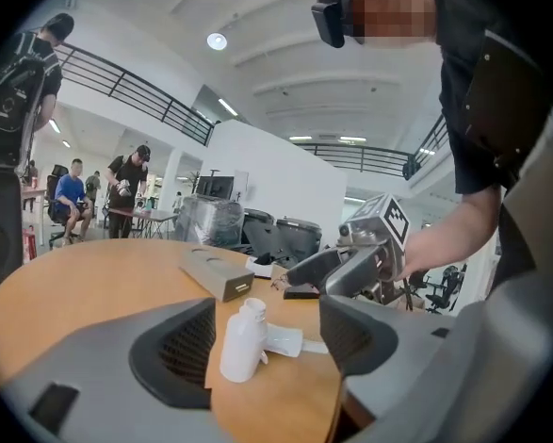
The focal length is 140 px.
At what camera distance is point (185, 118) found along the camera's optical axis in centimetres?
420.8

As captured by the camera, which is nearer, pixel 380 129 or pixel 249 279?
pixel 249 279

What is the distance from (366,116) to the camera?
5578 millimetres

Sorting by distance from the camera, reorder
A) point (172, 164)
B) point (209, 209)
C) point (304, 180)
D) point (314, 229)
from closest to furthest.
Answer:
point (209, 209), point (314, 229), point (304, 180), point (172, 164)

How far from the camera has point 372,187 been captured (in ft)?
14.005

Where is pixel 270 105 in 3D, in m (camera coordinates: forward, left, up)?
(6.755, 0.259, 6.598)

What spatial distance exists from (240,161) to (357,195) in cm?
477.1

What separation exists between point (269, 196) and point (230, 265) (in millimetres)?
3177

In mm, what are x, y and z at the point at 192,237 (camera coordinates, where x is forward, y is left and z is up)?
(1631, 1066, -207)

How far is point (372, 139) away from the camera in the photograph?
6.823 meters

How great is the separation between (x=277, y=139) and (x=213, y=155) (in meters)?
2.633

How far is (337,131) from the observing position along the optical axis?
24.196 feet

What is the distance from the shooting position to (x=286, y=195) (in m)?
3.452

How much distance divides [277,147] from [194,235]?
323.9 centimetres

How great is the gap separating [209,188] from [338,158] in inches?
190.82

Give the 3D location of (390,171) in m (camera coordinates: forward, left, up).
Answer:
(4.340, -4.222, 1.880)

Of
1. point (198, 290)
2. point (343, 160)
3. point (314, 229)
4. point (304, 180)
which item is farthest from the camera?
point (343, 160)

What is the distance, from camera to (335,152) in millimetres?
5241

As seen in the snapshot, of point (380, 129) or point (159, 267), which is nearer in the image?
point (159, 267)

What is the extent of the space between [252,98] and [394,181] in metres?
7.939

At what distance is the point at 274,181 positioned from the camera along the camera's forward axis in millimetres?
3630

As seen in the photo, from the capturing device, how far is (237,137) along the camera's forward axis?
14.379ft

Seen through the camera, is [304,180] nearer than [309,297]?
No
